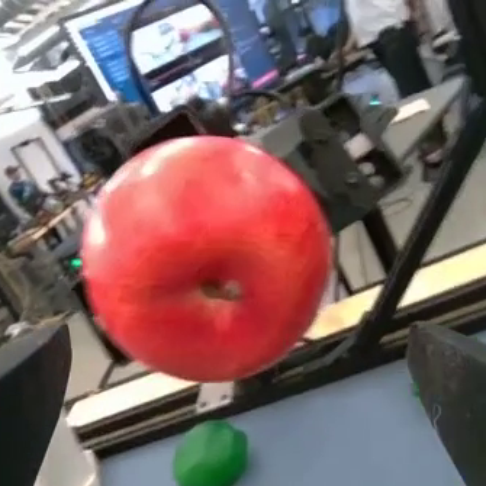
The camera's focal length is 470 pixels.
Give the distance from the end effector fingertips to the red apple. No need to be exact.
Approx. 0.03 m
